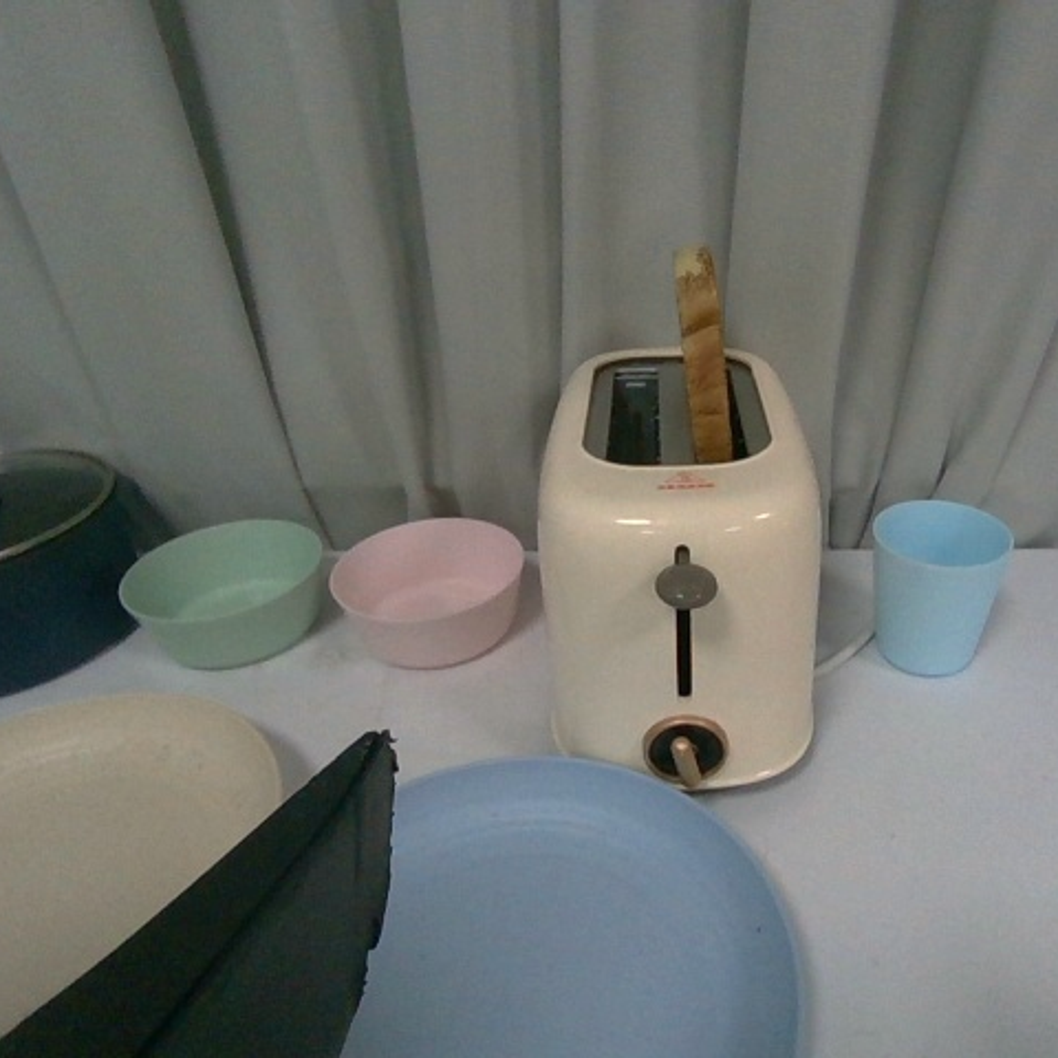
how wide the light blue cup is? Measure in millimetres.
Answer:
64
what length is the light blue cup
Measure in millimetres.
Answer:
102
